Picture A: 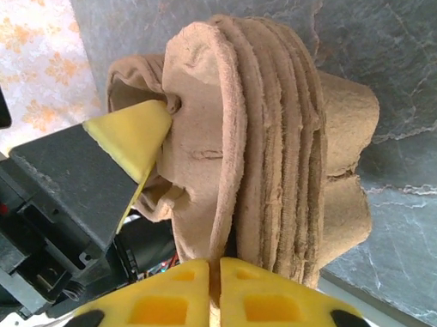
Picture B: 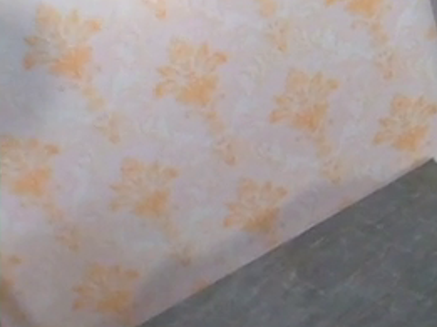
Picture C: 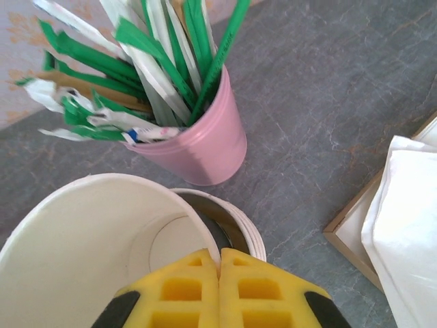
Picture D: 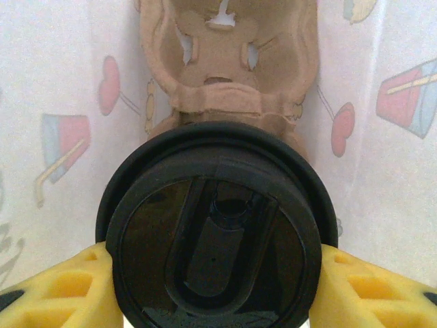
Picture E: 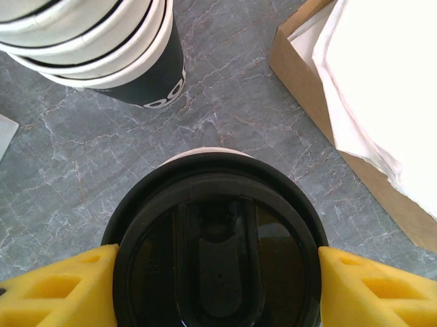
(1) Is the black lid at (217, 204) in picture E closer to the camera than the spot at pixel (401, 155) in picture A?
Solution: Yes
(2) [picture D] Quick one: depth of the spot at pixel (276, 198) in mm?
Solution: About 76 millimetres
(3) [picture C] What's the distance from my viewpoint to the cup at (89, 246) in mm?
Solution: About 124 millimetres
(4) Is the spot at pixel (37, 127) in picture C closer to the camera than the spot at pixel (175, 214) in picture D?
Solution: No
